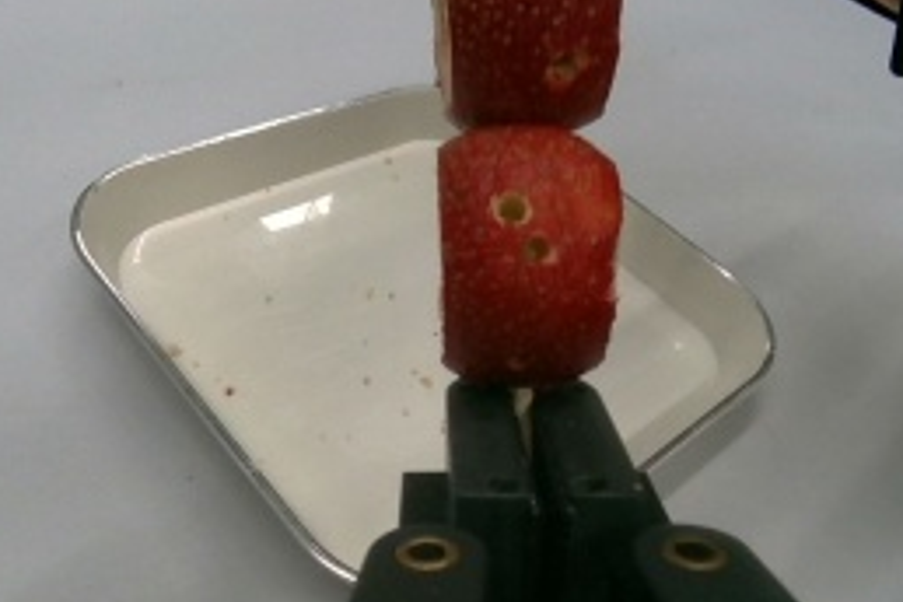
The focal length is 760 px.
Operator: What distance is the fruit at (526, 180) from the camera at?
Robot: It's roughly 8.7cm from the lens.
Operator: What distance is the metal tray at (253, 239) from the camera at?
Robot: It's roughly 22.0cm from the lens.
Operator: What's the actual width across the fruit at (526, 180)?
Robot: 2.0cm
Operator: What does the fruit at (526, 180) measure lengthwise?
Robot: Around 3.1cm long.
